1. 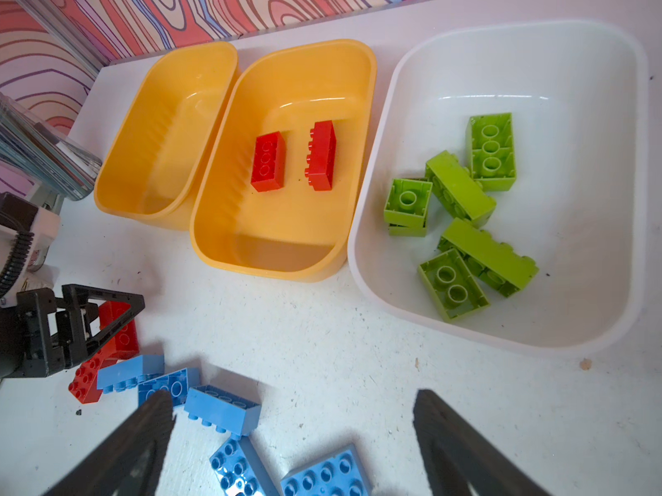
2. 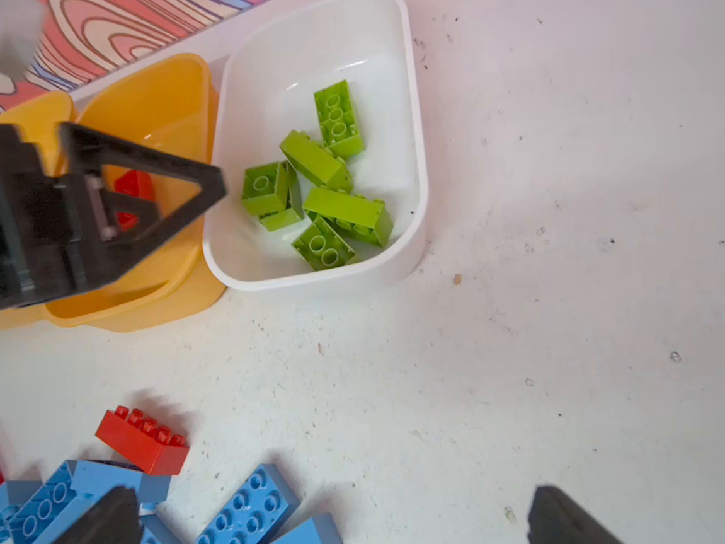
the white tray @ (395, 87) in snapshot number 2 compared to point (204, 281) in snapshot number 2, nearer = point (204, 281) in snapshot number 2
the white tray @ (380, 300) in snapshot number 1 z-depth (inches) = 8.0
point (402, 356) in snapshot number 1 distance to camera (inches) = 9.8
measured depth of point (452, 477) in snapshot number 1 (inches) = 3.3
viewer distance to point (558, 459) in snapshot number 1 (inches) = 8.4
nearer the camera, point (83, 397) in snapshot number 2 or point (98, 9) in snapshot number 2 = point (83, 397) in snapshot number 2
